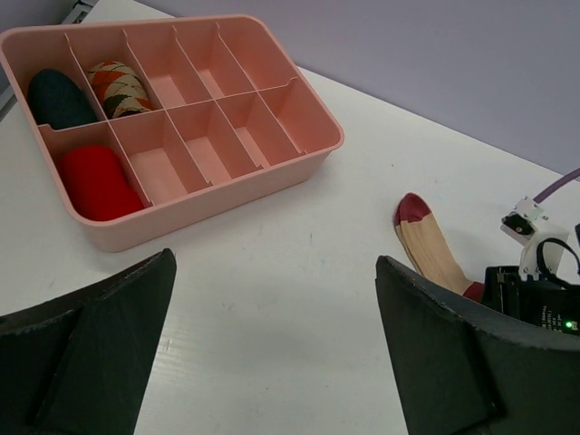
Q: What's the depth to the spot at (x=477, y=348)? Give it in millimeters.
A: Somewhere near 69 millimeters.
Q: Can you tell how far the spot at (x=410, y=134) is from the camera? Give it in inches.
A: It's 24.2 inches away.
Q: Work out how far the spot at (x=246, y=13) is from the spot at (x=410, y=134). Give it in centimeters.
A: Around 33.2 centimeters.
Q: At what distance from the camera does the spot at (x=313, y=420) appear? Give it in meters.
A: About 0.347 meters from the camera.
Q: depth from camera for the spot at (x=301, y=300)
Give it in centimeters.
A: About 40.2 centimeters.
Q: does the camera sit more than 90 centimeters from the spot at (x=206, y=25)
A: no
